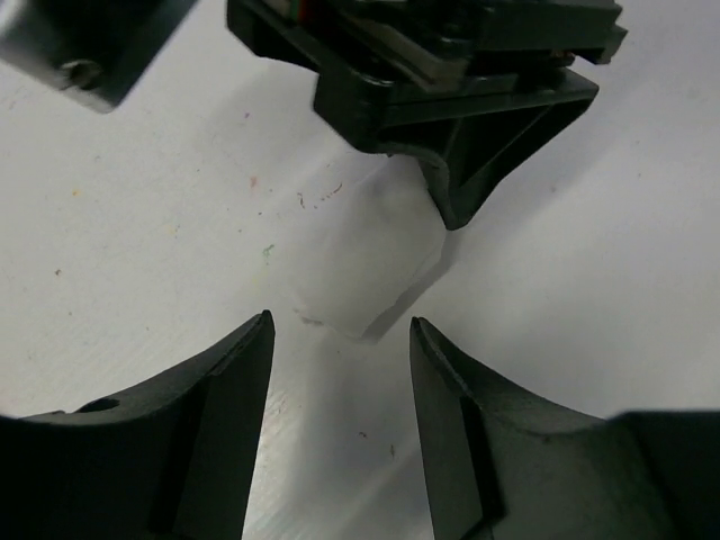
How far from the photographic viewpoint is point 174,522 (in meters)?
0.075

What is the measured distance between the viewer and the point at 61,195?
0.740 feet

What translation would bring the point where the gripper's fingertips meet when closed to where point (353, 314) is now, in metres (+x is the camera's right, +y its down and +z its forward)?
(0.004, -0.001, 0.032)

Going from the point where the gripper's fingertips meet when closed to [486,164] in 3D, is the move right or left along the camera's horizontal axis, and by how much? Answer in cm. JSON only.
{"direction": "right", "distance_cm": 5.3}

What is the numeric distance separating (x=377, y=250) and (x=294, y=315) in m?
0.056

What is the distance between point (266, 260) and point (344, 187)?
54mm

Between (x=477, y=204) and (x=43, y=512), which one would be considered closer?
(x=43, y=512)

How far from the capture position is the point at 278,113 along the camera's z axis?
0.784 feet

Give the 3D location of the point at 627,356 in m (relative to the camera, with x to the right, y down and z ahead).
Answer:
(0.120, 0.037, 0.194)

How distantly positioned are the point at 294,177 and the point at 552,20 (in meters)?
0.146

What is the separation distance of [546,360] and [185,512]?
163 millimetres

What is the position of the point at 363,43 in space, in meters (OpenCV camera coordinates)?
(0.001, -0.051, 0.098)

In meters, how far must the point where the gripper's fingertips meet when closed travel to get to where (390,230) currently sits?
0.046

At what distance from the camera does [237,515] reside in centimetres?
10.9

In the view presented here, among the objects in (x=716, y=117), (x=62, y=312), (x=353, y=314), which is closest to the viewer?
(x=353, y=314)

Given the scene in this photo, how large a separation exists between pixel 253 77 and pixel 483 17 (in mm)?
191

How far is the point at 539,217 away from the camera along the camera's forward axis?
216 millimetres

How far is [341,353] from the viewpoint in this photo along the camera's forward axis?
197 millimetres

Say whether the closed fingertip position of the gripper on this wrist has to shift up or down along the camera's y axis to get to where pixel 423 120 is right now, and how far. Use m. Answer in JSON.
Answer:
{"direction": "up", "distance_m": 0.054}

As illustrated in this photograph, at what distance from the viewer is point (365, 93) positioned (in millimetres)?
92

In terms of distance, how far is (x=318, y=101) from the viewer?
0.105m

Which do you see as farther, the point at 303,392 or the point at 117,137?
the point at 117,137

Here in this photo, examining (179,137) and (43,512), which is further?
(179,137)

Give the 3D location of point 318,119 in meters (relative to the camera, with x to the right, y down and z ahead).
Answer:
(-0.021, -0.083, 0.237)

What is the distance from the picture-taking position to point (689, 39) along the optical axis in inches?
9.85

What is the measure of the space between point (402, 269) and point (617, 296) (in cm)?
10.6

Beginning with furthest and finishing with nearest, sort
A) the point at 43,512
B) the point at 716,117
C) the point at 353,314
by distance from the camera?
the point at 716,117 > the point at 353,314 > the point at 43,512
